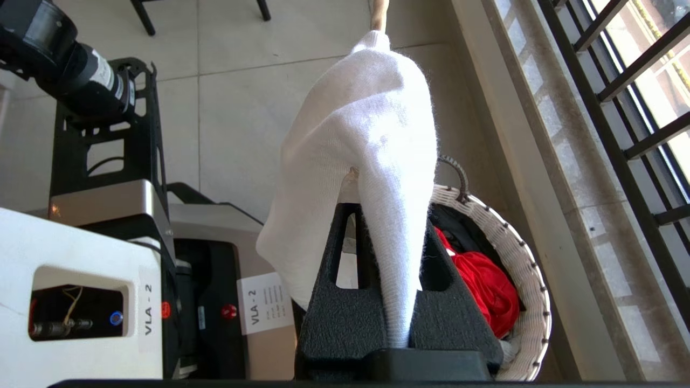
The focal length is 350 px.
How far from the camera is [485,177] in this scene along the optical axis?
101.3 centimetres

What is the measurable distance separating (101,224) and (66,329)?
13.8 centimetres

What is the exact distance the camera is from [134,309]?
1.352ft

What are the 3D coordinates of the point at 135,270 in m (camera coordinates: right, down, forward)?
(-0.260, 0.093, 0.425)

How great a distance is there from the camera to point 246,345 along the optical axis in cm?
63.0

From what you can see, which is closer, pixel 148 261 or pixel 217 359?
pixel 148 261

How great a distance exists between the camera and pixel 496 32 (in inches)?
34.84

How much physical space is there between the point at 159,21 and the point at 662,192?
5.026 ft

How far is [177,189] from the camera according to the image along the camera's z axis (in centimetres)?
77.0

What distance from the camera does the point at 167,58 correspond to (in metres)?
1.19

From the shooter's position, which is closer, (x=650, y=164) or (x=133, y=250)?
(x=133, y=250)

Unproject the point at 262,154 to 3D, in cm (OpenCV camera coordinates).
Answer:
(-25.6, -12.3, 105.5)

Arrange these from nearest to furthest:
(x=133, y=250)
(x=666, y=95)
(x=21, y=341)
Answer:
(x=21, y=341) → (x=133, y=250) → (x=666, y=95)

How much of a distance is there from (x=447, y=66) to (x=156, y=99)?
2.985 feet

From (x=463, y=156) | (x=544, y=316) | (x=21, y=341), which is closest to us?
(x=21, y=341)

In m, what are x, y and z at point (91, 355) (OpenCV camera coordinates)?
(-0.244, 0.153, 0.329)

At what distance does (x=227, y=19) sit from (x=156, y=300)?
1.12 m

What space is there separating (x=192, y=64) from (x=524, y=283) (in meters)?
1.18

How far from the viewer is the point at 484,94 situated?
1023mm

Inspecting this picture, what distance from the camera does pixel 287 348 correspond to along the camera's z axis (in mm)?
626

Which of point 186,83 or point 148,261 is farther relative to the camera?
point 186,83

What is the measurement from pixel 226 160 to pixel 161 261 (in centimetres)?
60.9

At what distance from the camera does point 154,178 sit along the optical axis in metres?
0.51
